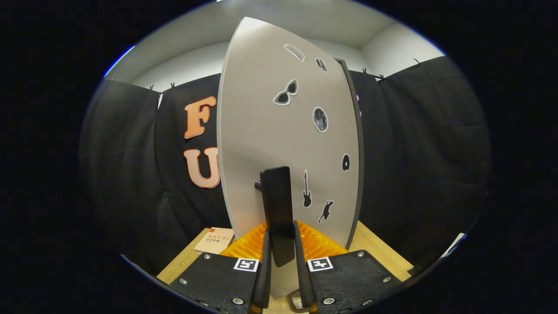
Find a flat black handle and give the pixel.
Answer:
(277, 213)

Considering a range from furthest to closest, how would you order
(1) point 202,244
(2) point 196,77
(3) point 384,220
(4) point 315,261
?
(3) point 384,220
(2) point 196,77
(1) point 202,244
(4) point 315,261

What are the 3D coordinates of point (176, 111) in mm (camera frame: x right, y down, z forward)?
(-759, -421, 750)

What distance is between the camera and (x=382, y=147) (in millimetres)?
829

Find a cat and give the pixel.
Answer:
(324, 211)

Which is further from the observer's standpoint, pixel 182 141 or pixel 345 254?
pixel 182 141

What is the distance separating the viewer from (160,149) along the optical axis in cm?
77.7

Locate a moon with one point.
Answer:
(320, 120)

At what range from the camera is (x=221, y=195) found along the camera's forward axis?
31.84 inches

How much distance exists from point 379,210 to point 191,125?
60.03 inches

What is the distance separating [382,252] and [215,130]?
115.3cm

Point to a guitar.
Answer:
(306, 191)

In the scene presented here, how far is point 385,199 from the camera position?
2.849 feet

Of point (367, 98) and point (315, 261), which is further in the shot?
point (367, 98)

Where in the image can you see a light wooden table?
(383, 257)

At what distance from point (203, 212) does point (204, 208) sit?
47 millimetres

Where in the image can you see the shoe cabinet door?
(279,144)

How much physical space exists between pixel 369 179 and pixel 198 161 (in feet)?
3.78

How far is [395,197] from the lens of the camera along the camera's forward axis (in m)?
0.80

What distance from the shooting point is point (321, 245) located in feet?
0.28

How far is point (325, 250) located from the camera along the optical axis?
0.08m

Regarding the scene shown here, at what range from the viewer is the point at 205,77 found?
725 mm

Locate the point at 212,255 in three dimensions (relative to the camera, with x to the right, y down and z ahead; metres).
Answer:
(-0.044, 0.066, 0.062)
